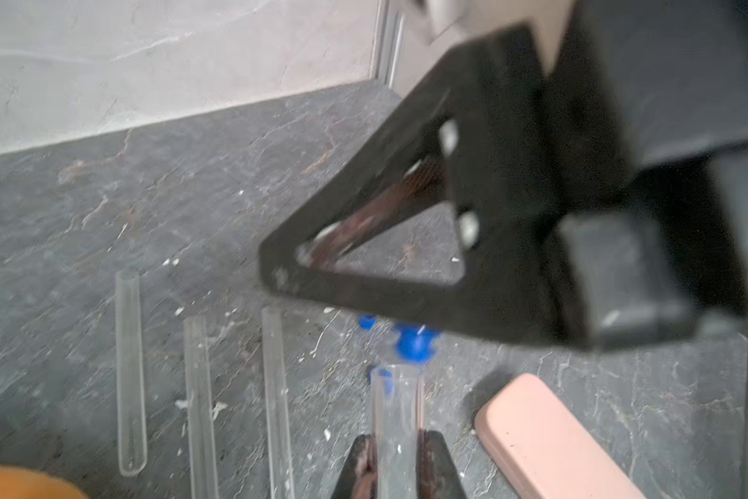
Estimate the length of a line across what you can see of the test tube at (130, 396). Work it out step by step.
Actual size: about 15.7 cm
Endpoints: (129, 269), (132, 476)
Size in the image = sqrt((132 - 129)^2 + (476 - 269)^2) = 207 px
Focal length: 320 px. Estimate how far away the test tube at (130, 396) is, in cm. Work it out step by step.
Distance = focal length * actual size / size in the image = 320 * 15.7 / 207 = 24.3 cm
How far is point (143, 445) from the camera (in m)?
0.210
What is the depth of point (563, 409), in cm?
26.4
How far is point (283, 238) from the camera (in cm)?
9.9
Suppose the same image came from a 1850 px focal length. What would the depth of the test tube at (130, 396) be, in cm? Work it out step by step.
Distance = focal length * actual size / size in the image = 1850 * 15.7 / 207 = 140.3 cm
